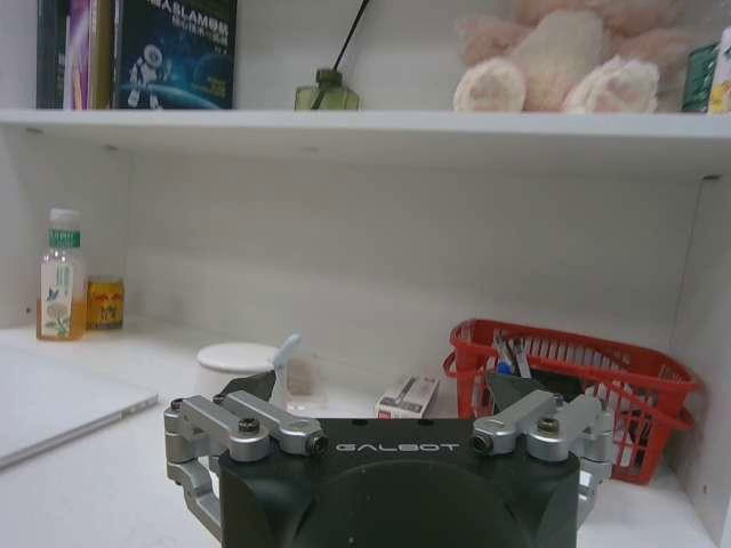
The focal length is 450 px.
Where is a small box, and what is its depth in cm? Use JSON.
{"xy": [407, 400], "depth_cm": 55.2}
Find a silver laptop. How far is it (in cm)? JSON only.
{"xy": [54, 400], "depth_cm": 46.8}
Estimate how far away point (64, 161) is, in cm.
77.1
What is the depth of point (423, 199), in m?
0.674
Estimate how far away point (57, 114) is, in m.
0.621
